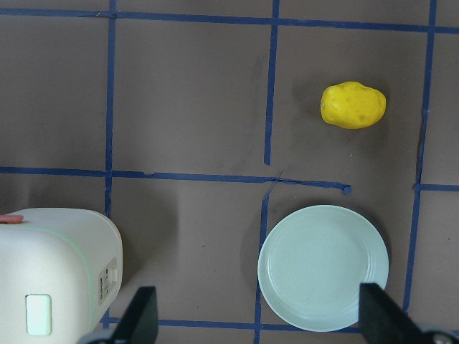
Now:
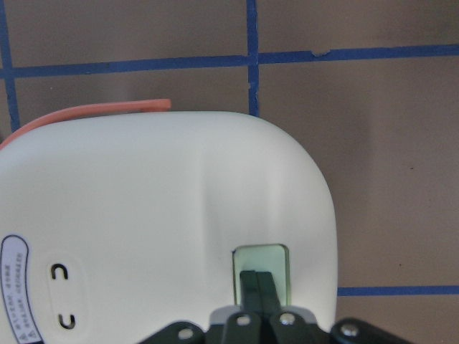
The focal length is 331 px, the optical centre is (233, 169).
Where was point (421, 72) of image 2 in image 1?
[208, 190]
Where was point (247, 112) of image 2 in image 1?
[103, 206]
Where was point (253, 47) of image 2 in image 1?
[109, 167]
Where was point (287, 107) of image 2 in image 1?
[128, 203]
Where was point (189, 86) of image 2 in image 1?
[69, 186]
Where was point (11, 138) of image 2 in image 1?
out of view
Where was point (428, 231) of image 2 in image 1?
[215, 286]
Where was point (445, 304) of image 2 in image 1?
[227, 335]
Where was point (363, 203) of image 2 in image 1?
[174, 266]
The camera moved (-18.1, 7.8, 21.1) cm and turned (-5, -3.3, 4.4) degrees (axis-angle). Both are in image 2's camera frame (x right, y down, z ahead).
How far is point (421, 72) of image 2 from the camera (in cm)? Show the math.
Match in image 1: (208, 190)
Lens distortion: small
Corrected for the turn = (208, 190) rotated by (5, 3.3, -4.4) degrees = (228, 162)
Disparity in x = 228 - 421 = -193 px
Pixels from centre = 228 - 233 = -5 px
Depth = (focal length · move right - pixels from centre · move ahead) / disparity = (331 · (-18.1) - (-5) · 21.1) / (-193) = (-5991.1 - (-105.5)) / (-193) = -5885.6 / (-193) = 30.5 cm
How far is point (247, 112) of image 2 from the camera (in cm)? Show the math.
Match in image 1: (103, 206)
Lens distortion: small
Corrected for the turn = (103, 206) rotated by (5, 3.3, -4.4) degrees = (127, 185)
Disparity in x = 127 - 247 = -120 px
Pixels from centre = 127 - 233 = -106 px
Depth = (focal length · move right - pixels from centre · move ahead) / disparity = (331 · (-18.1) - (-106) · 21.1) / (-120) = (-5991.1 - (-2236.6)) / (-120) = -3754.5 / (-120) = 31.3 cm
